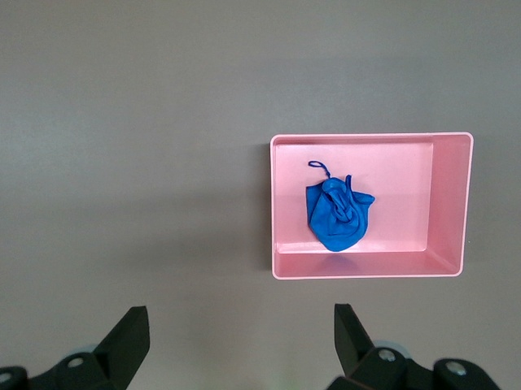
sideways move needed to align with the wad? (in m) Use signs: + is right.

+0.152

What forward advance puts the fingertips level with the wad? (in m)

0.403

